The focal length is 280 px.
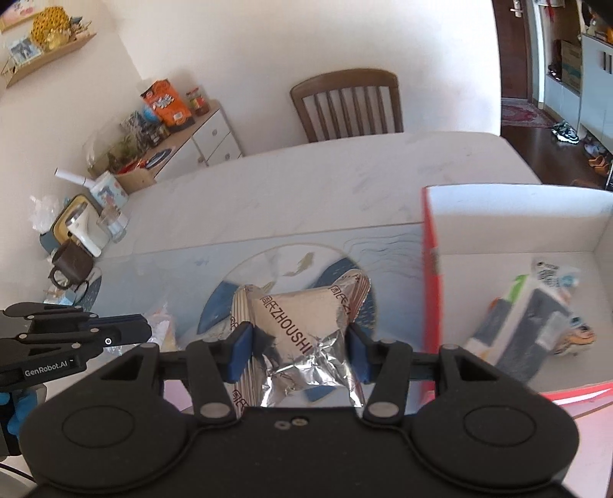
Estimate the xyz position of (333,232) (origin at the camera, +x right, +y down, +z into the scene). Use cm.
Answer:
(4.9, -4.3, 42.2)

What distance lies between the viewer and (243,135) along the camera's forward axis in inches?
51.46

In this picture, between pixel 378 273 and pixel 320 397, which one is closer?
pixel 320 397

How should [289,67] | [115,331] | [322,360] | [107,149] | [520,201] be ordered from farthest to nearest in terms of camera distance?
[289,67]
[107,149]
[520,201]
[115,331]
[322,360]

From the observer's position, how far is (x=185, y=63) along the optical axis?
3.322 feet

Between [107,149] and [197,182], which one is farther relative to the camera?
[107,149]

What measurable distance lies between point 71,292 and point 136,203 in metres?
0.349

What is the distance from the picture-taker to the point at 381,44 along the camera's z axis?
2.810 feet

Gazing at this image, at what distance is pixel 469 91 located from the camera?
0.907 metres

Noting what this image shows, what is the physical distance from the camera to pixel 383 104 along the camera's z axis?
39.17 inches

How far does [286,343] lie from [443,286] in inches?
9.68

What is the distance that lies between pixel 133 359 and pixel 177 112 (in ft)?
4.152

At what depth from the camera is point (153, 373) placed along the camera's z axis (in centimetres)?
6.8

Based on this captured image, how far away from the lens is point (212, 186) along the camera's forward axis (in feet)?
2.140

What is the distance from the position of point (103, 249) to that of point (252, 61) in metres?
0.961

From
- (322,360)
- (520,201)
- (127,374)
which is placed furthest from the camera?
(520,201)

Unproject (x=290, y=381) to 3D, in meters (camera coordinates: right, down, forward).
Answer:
(-0.005, 0.057, 0.126)

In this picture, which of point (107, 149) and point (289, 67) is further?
point (289, 67)

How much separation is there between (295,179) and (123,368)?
517 millimetres

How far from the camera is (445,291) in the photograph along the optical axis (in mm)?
299

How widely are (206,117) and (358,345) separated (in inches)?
50.85

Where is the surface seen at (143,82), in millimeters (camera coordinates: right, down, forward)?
(-790, -902, 1067)

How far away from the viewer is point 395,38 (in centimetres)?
82.1
